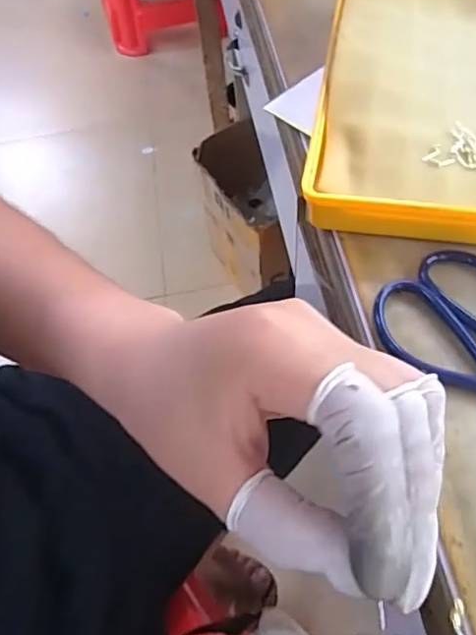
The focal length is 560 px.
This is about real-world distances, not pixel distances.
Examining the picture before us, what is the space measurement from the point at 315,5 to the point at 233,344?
41.4cm

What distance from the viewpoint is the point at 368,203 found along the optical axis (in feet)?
0.997

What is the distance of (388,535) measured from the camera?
14.5cm

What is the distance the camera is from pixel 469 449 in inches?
10.48

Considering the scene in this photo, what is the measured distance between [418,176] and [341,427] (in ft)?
0.752

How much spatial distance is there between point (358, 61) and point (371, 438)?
0.968ft

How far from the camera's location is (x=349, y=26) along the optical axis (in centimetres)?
37.4

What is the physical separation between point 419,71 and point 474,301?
0.544ft

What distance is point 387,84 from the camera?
0.341 metres

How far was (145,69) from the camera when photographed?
1617 millimetres

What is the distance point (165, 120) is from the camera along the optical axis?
5.047ft

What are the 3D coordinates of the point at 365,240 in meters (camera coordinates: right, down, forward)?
(0.079, -0.049, 0.333)

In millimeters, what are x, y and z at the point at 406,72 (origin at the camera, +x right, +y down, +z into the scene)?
(115, -166, 347)

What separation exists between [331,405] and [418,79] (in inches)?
11.29

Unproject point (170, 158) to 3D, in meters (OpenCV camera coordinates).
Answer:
(-0.185, -0.453, 1.542)

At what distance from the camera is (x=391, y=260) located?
12.67 inches

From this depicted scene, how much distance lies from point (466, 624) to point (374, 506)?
0.431ft

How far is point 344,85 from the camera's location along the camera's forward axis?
0.344 m
